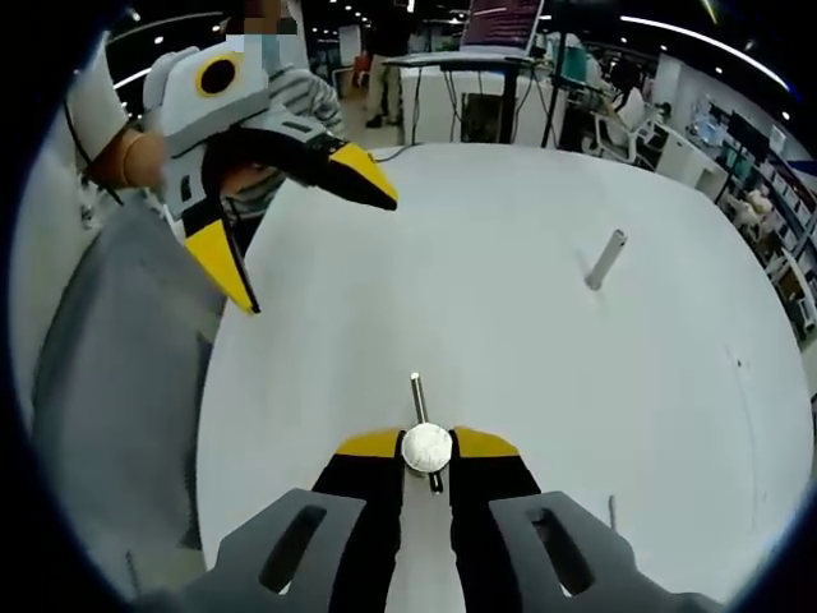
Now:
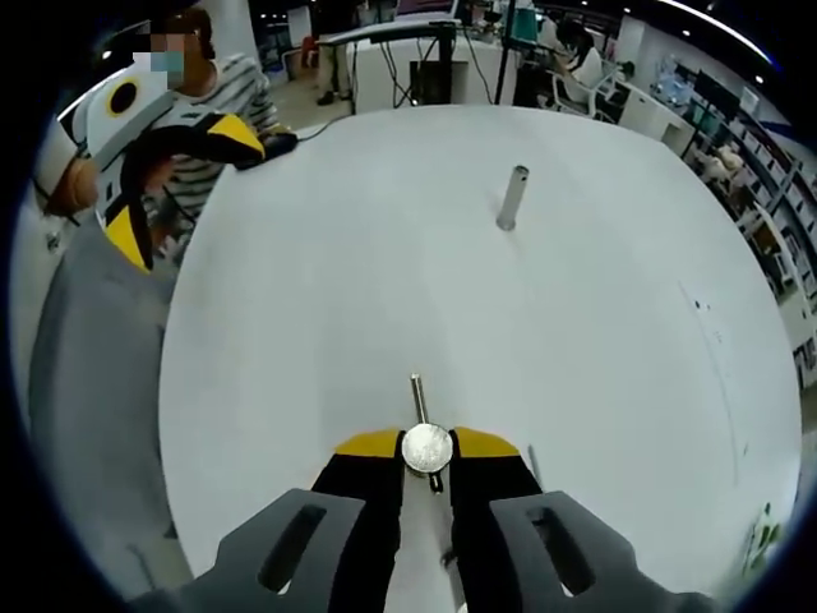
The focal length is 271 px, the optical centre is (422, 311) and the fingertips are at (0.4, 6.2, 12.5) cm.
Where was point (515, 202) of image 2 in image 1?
[607, 264]
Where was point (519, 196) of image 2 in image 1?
[613, 260]
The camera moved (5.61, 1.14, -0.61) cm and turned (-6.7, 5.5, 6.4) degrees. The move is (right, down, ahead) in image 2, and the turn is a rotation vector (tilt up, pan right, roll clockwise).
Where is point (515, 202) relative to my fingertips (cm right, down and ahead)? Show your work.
In image 1: (607, 264)
Lens distortion: too large to triangulate
Estimated depth: about 20.5 cm
Right of the camera: about 7.8 cm
Down from the camera: about -9.1 cm
From the fingertips = (right, down, depth) - fingertips = (7.8, -9.1, 20.5) - (0.4, 6.2, 12.5) = (7.4, -15.3, 8.0) cm
Is that point where the fingertips would close? no
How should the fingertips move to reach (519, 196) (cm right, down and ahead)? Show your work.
In image 1: (613, 260)
Lens distortion: too large to triangulate
Estimated depth: about 19.9 cm
Right of the camera: about 8.0 cm
Down from the camera: about -9.4 cm
From the fingertips = (right, down, depth) - fingertips = (8.0, -9.4, 19.9) - (0.4, 6.2, 12.5) = (7.6, -15.6, 7.4) cm
Is that point where the fingertips would close? no
